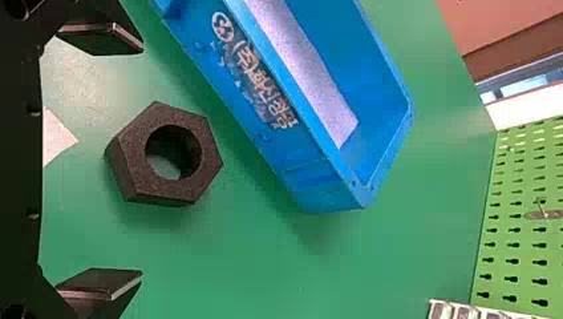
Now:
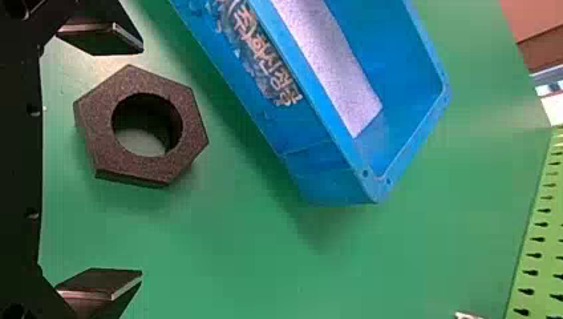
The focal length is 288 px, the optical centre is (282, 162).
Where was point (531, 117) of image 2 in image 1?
[479, 123]
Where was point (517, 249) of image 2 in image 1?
[476, 240]
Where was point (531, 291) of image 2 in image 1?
[490, 276]
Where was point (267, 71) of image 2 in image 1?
[266, 99]
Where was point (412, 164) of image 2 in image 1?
[385, 171]
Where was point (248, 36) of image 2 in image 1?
[250, 71]
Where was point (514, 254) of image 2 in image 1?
[474, 244]
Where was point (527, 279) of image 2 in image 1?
[486, 266]
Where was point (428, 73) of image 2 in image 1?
[396, 94]
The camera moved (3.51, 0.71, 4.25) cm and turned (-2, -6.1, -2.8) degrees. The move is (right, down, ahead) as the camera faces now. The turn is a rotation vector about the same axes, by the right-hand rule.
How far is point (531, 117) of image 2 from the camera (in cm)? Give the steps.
Same point in image 1: (479, 123)
Lens distortion: small
Without the rotation = (479, 123) rotated by (2, 6.1, 2.8) degrees = (531, 120)
Disparity in y = 120 - 117 = 3 px, too small to triangulate
Depth ≈ 86.8 cm
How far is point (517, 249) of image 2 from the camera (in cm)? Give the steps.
Same point in image 1: (476, 240)
Lens distortion: small
Without the rotation = (476, 240) rotated by (2, 6.1, 2.8) degrees = (518, 246)
Disparity in y = 246 - 249 = -3 px, too small to triangulate
Depth ≈ 65.7 cm
